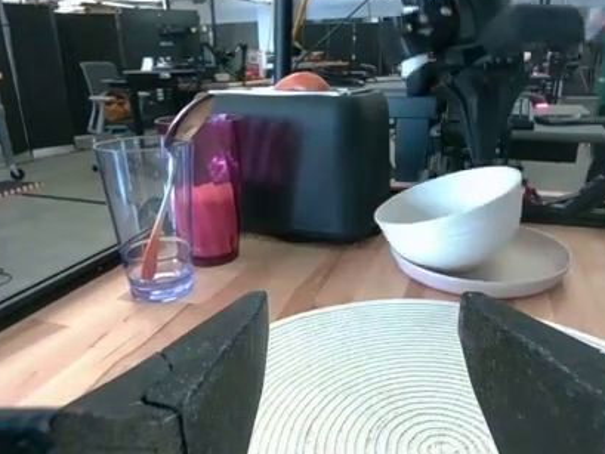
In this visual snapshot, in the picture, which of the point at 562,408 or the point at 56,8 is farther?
the point at 56,8

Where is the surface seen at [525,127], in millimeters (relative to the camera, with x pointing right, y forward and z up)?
(478, 1001, 212)

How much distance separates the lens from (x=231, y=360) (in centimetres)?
7.8

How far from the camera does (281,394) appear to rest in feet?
1.066

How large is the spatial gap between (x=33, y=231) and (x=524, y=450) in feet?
13.226

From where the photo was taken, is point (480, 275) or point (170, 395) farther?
point (480, 275)

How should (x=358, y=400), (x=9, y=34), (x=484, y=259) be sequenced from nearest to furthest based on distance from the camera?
1. (x=358, y=400)
2. (x=484, y=259)
3. (x=9, y=34)

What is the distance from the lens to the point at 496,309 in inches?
3.63

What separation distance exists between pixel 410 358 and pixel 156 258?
252mm

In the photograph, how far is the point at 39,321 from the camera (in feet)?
1.443

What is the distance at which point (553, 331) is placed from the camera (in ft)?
0.265

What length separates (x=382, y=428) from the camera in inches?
11.42

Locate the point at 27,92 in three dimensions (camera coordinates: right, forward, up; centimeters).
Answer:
(-311.0, 551.9, 152.6)

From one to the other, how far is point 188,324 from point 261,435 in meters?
0.157

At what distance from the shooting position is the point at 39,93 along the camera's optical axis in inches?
221.06

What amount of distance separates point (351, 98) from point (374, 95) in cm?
4.6

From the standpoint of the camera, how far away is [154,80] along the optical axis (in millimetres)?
4937

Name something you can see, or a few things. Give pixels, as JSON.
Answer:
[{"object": "small grey plate", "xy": [484, 266]}]
